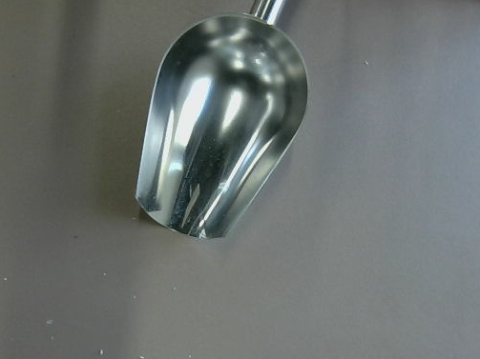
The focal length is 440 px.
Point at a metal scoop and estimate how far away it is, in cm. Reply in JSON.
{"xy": [220, 126], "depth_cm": 29.6}
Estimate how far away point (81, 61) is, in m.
0.31
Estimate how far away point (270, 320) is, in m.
0.32
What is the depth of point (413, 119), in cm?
32.2
